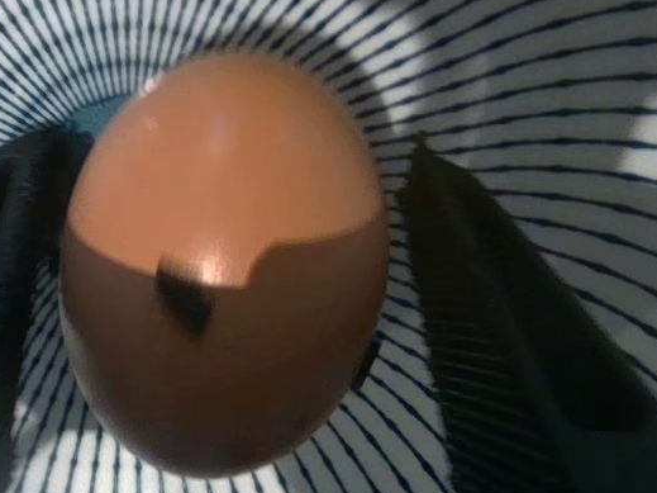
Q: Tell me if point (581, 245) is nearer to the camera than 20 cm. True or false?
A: True
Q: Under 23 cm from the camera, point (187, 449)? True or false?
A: True
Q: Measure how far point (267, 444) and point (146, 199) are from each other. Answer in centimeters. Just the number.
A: 3.5
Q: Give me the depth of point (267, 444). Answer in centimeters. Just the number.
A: 10.5
